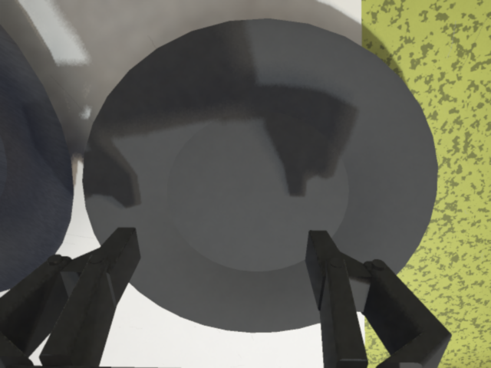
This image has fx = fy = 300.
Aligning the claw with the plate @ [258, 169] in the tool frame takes 0.6 in right and 0.9 in up.
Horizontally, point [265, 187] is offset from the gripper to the right.
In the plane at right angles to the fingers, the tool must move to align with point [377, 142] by 2.8 in right and 1.6 in up.
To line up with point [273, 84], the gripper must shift right.
